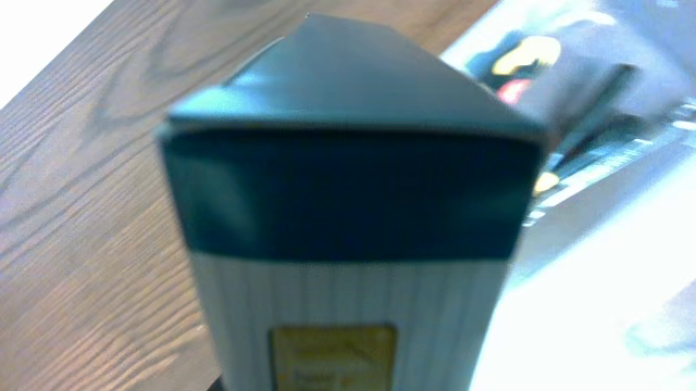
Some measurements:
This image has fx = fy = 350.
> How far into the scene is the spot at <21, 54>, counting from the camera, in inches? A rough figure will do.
16
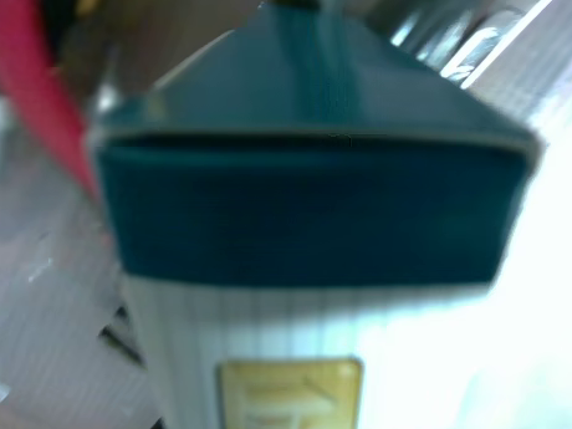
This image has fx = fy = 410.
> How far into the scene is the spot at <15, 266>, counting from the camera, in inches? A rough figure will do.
6
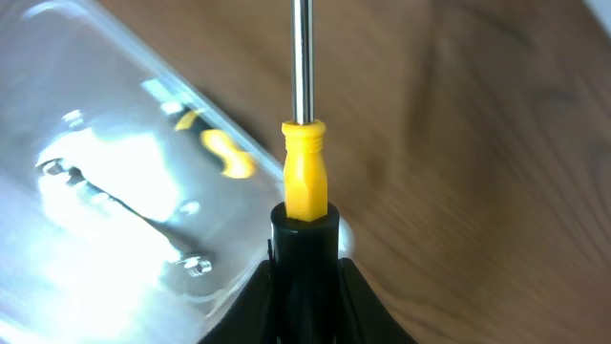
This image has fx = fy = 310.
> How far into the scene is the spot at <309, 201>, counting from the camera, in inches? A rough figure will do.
3
